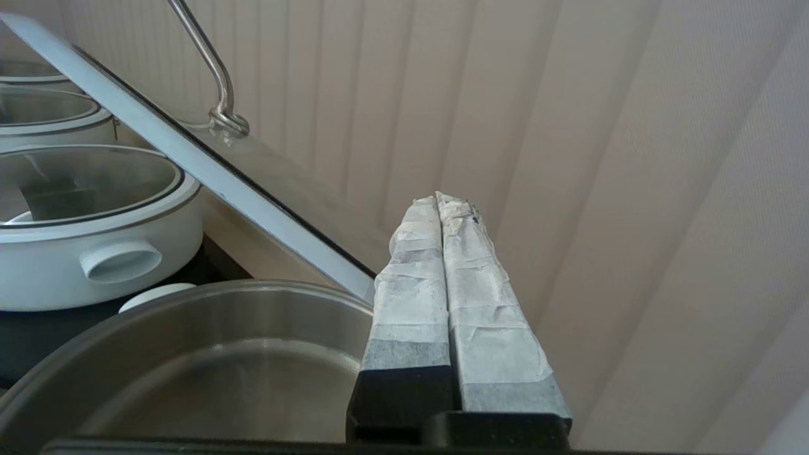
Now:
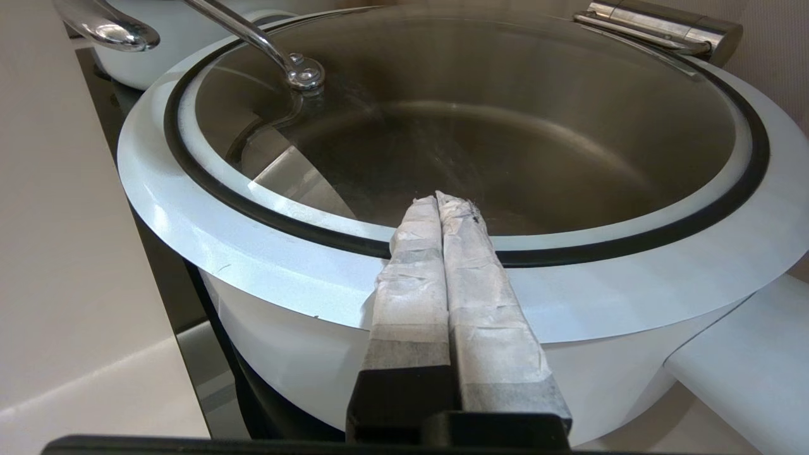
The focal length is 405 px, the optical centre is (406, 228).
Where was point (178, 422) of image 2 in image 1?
out of view
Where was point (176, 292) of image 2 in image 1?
out of view
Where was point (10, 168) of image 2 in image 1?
out of view
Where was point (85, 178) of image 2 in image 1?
out of view
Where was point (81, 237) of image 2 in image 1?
out of view
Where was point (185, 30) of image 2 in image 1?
[31, 268]
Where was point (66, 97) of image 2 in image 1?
out of view
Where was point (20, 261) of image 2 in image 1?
out of view
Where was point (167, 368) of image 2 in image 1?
out of view
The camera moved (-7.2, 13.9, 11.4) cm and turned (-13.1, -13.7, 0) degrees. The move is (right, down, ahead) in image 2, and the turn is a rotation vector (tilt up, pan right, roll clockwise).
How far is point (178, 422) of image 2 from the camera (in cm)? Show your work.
Match in image 1: out of view, so can't triangulate
Depth ≈ 19.2 cm
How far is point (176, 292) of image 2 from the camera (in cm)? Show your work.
Match in image 1: out of view, so can't triangulate
Depth ≈ 25.6 cm
